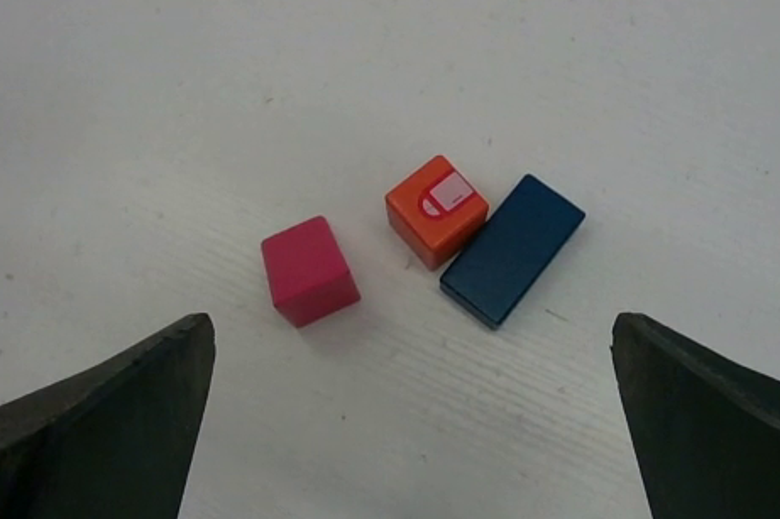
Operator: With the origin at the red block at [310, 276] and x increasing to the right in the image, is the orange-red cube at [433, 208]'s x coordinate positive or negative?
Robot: positive
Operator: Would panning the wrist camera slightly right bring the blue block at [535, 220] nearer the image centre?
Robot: yes
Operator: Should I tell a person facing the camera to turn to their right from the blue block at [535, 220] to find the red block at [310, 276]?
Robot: yes
